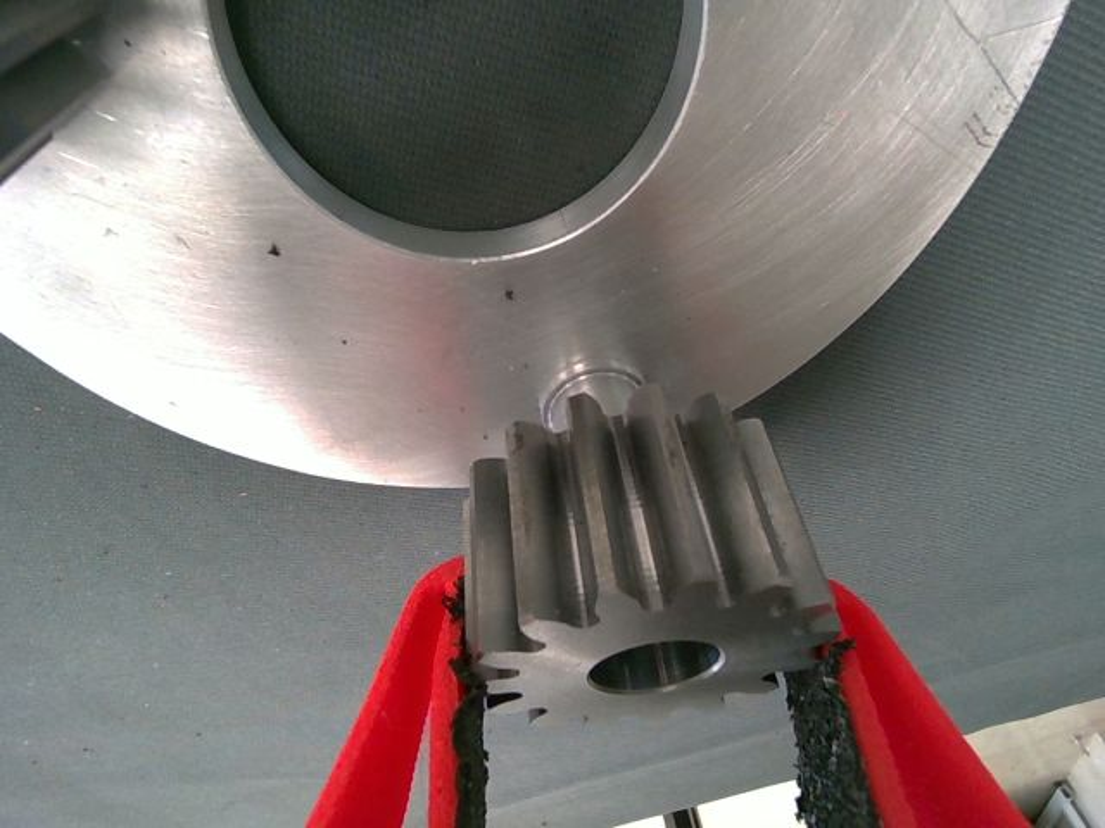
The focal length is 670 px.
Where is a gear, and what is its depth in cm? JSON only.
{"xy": [646, 577], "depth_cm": 6.6}
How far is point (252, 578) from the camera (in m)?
0.132
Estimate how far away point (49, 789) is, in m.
0.177
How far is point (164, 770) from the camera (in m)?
0.180
